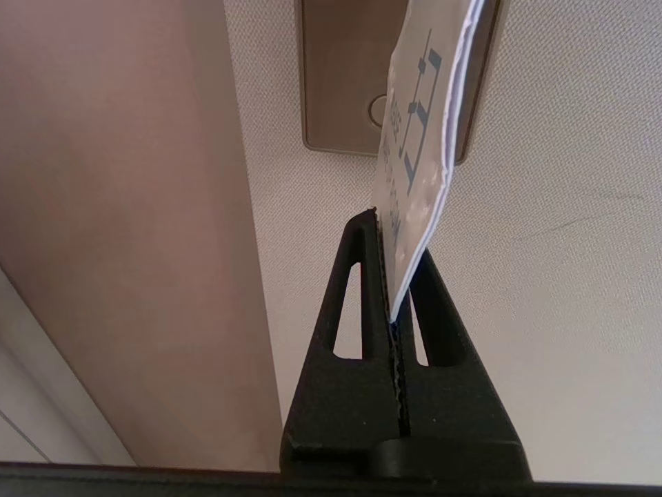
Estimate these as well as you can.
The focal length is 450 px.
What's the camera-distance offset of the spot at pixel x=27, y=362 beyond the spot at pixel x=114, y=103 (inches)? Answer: about 8.0 inches
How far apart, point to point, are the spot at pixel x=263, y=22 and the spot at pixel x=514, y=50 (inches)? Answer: about 3.5 inches
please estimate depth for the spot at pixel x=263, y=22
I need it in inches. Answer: about 6.2 inches
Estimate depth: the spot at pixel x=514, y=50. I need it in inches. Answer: about 5.9 inches
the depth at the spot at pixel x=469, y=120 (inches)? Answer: about 6.0 inches
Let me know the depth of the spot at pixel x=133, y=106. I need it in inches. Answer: about 11.3 inches
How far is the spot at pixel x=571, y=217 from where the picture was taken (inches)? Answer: about 7.4 inches
